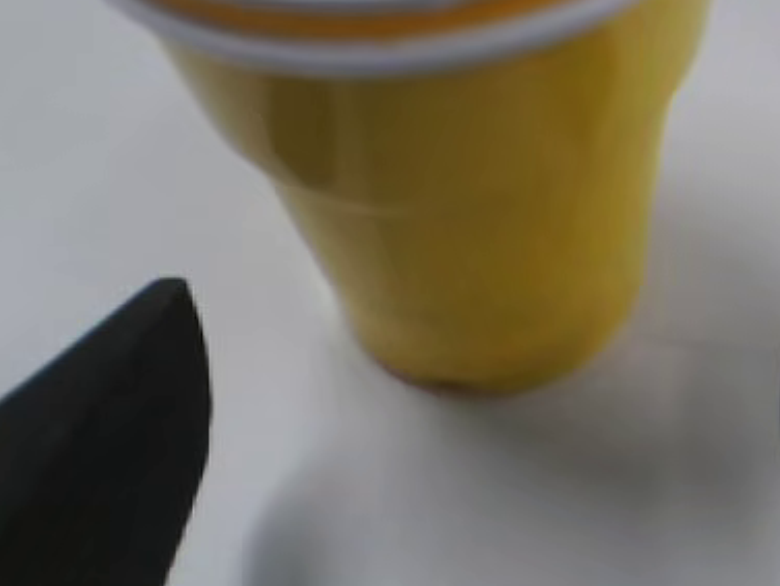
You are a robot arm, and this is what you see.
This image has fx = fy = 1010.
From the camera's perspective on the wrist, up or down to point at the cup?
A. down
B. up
B
